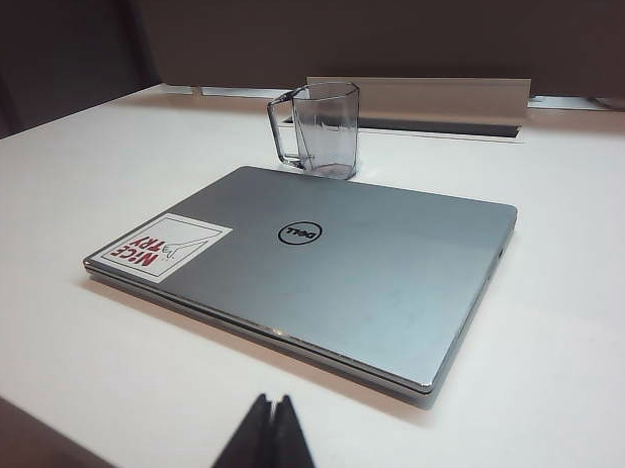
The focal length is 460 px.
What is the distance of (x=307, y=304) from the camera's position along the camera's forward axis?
0.329 meters

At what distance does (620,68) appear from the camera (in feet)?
2.052

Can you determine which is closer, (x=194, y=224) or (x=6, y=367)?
(x=6, y=367)

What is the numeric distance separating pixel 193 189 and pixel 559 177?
0.426 meters

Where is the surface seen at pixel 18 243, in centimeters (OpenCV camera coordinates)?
(-31.7, 1.0, 50.2)

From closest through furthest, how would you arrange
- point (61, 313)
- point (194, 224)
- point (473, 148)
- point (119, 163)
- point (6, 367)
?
point (6, 367), point (61, 313), point (194, 224), point (473, 148), point (119, 163)

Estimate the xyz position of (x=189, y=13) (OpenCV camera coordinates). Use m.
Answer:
(-0.237, -0.425, 0.896)

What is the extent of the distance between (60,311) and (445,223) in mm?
334

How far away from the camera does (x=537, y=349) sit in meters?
0.296

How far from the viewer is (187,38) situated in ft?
3.063

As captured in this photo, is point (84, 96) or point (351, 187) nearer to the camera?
point (351, 187)

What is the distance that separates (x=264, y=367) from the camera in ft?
1.007

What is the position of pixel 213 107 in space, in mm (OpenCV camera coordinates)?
(-197, -252, 923)

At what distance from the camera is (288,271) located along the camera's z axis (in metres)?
0.365

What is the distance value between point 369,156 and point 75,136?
0.558 meters

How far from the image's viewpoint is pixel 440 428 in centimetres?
25.5

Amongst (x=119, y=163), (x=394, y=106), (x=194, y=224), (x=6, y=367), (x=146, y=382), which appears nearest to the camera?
(x=146, y=382)

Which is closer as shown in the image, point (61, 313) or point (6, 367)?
point (6, 367)

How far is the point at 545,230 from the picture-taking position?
415 mm

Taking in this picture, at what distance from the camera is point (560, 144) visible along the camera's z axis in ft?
1.918

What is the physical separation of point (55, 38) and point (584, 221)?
1161 mm

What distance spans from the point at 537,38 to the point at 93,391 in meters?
0.690

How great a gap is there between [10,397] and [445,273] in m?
0.313
